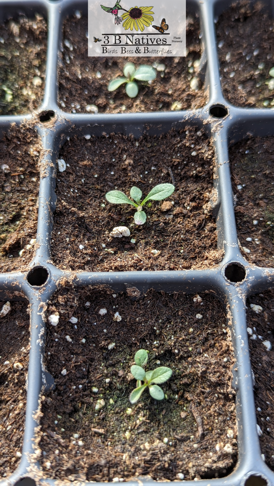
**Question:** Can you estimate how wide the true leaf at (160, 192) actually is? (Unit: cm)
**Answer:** 0.4 centimetres.

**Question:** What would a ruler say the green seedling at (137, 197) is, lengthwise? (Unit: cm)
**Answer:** 2.0 centimetres.

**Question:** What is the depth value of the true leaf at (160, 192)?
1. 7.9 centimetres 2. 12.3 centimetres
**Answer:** 2. 12.3 centimetres

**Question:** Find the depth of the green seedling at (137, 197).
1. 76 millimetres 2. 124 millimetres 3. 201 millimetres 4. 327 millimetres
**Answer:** 2. 124 millimetres

